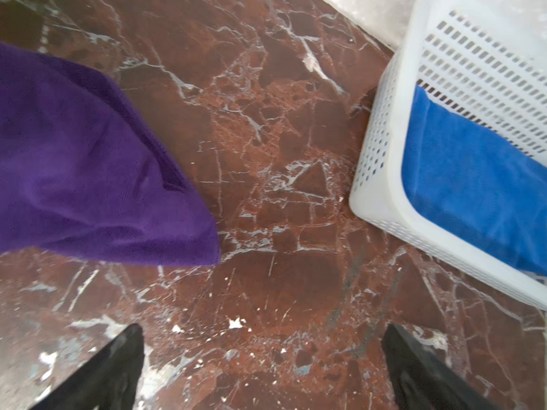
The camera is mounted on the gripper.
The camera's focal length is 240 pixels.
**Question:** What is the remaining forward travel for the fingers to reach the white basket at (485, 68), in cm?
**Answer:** 25.8 centimetres

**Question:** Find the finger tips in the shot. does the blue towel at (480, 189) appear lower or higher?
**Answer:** Higher

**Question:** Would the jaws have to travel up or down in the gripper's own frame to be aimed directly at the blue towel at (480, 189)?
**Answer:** Down

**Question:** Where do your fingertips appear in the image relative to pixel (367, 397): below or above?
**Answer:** Above

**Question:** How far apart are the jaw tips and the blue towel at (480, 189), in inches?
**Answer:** 14.4 inches

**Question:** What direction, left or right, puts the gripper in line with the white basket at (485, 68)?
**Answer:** Right

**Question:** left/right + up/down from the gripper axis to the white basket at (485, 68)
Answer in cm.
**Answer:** 27.2 centimetres to the right; 8.7 centimetres up

